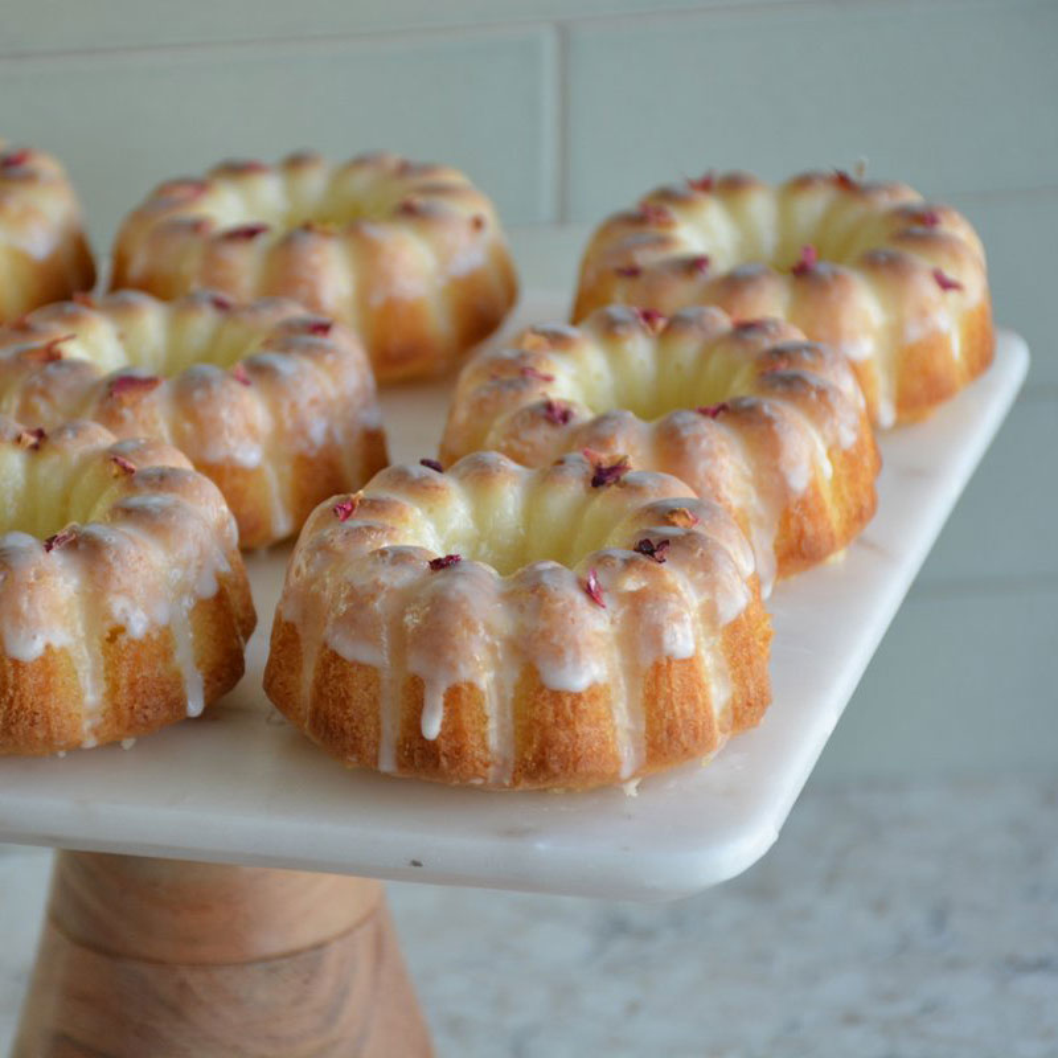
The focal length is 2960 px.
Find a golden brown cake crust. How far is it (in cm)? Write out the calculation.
Position in the image: (523, 631)
Opposite edges: (273, 627), (769, 627)
Size in the image = 769 - 273 = 496 px
Physical size ≈ 10.0 cm
Distance from the camera = focal length · physical size / size in the image = 2960 · 10.0 / 496 = 59.7 cm
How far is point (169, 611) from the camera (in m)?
0.610
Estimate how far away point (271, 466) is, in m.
0.683
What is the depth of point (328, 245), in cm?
75.5
